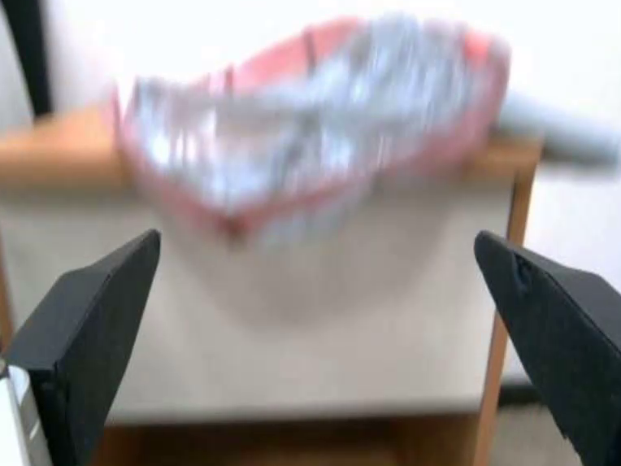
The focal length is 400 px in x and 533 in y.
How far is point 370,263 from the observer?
0.933 ft

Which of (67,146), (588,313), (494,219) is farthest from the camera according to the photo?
(494,219)

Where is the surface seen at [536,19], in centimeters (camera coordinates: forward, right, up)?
(58.9, 32.0, 22.7)

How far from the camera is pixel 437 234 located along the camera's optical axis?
0.933ft

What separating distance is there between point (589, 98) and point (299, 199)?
24.84 inches

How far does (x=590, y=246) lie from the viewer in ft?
2.27

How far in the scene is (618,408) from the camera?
0.08 metres

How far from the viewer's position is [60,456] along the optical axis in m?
0.08

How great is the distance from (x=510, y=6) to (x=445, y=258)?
1.397 feet

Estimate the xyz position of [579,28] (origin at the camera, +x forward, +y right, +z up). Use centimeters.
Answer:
(59.8, 38.3, 22.0)

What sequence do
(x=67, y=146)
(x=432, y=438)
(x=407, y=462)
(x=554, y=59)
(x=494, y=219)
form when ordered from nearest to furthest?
(x=67, y=146) → (x=494, y=219) → (x=432, y=438) → (x=407, y=462) → (x=554, y=59)

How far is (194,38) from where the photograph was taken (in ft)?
1.76

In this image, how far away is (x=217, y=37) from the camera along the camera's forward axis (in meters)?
0.54

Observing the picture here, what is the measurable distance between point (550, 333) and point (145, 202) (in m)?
0.23

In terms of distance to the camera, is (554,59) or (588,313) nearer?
(588,313)

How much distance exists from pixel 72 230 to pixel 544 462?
0.74 m

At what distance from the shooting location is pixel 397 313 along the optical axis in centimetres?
29.8

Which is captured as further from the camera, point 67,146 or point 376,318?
point 376,318

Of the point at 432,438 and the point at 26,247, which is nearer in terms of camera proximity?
the point at 26,247

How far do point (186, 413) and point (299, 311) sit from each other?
4.28 inches

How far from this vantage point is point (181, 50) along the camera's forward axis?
539 millimetres

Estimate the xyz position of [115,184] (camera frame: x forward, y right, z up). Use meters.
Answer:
(0.240, -0.121, 0.023)

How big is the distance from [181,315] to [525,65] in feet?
1.85
